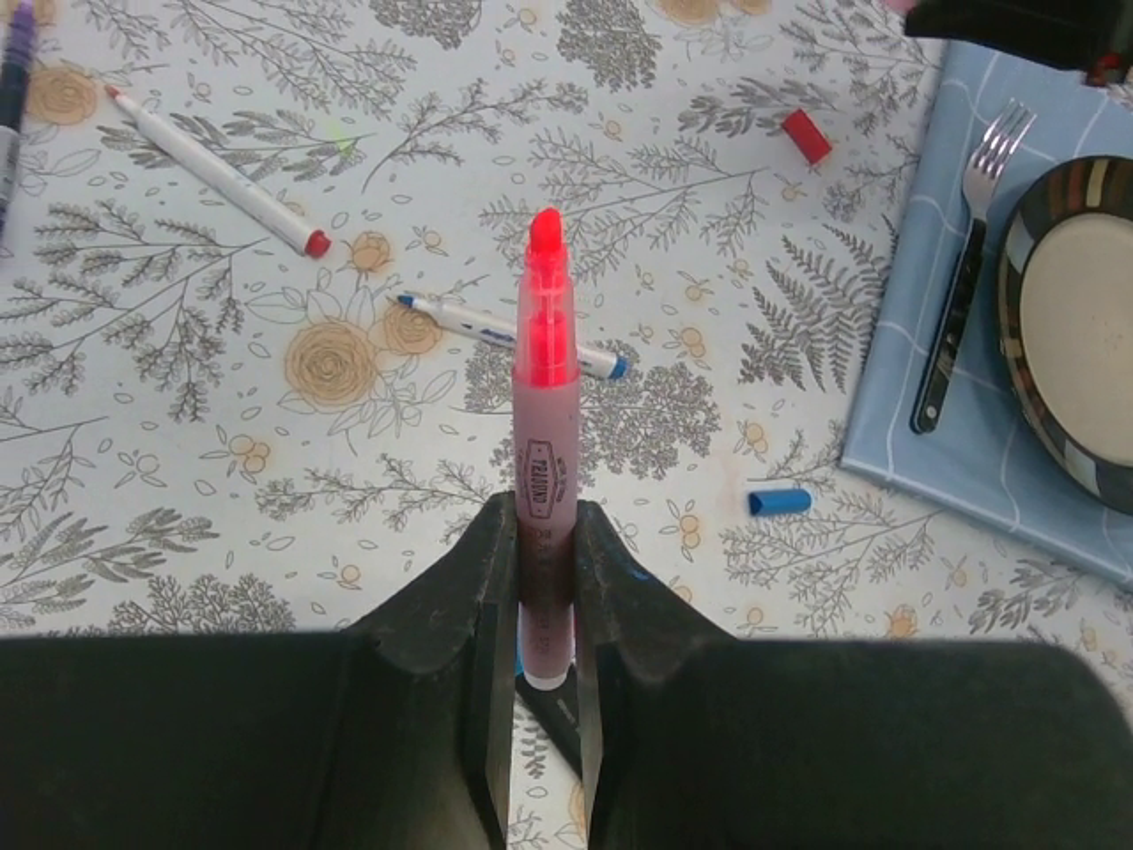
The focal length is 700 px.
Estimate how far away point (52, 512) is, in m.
0.27
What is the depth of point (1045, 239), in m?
0.41
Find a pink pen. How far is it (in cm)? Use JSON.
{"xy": [544, 379], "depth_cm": 10.7}
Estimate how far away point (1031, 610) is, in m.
0.40
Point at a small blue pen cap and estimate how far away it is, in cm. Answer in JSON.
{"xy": [765, 503], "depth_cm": 34.9}
